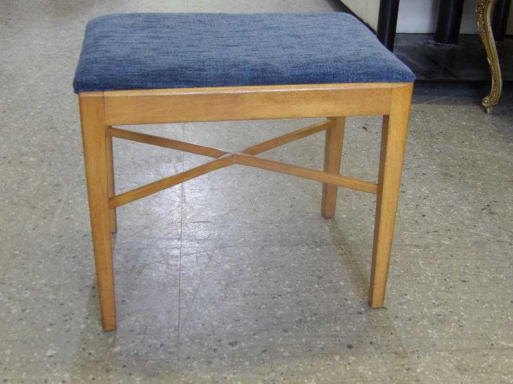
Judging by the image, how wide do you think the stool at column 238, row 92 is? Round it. Roughly 0.5 meters.
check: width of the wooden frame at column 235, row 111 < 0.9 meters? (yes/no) Yes.
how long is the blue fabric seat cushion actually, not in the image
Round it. Roughly 0.5 meters.
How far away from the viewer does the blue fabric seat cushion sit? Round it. Roughly 1.6 meters.
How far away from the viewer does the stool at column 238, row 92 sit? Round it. Roughly 1.5 meters.
